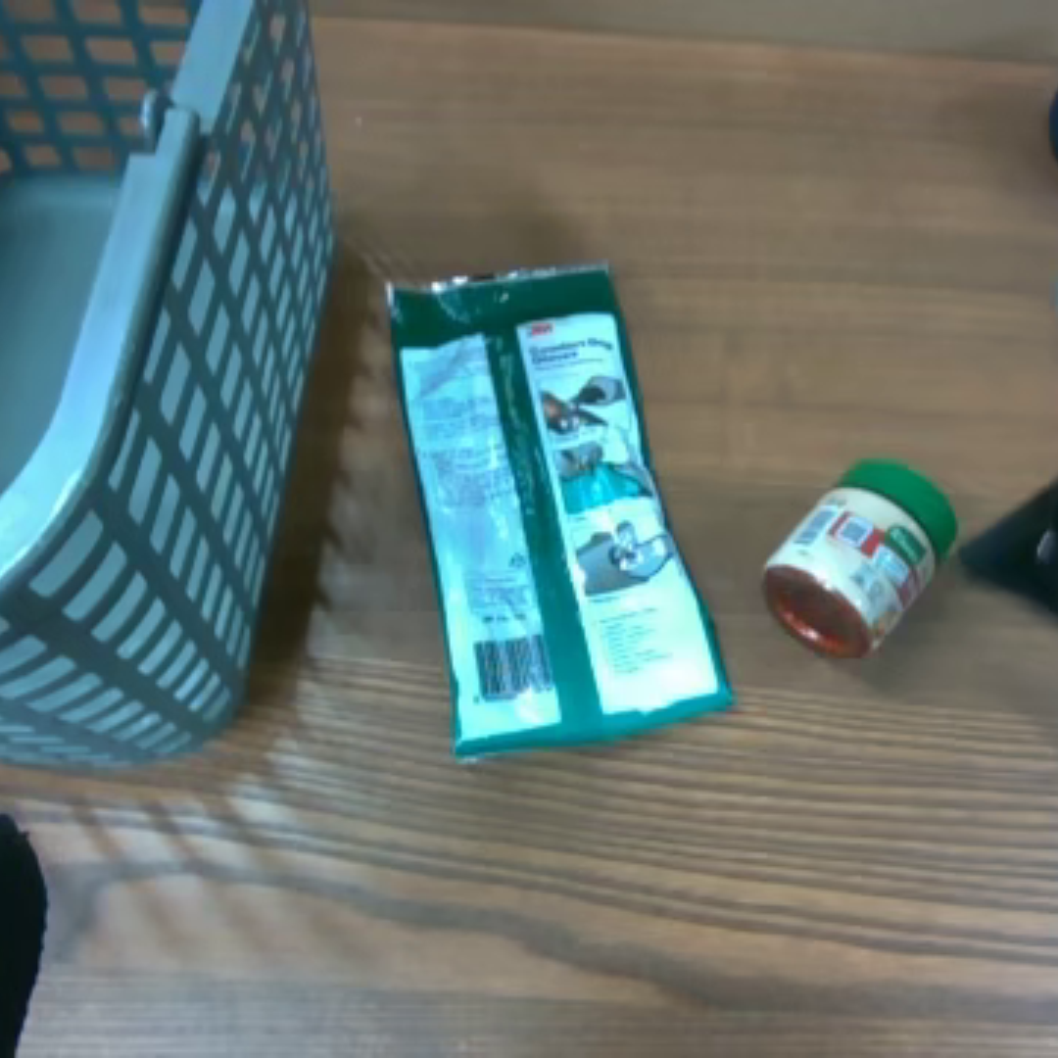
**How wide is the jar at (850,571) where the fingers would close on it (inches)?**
My estimate is 2.5 in.

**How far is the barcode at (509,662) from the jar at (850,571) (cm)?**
16.9 cm

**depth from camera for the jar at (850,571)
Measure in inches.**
Close to 17.4 in.

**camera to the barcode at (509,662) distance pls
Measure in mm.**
That's 472 mm.

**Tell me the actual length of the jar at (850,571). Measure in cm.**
I'd guess 10.0 cm.

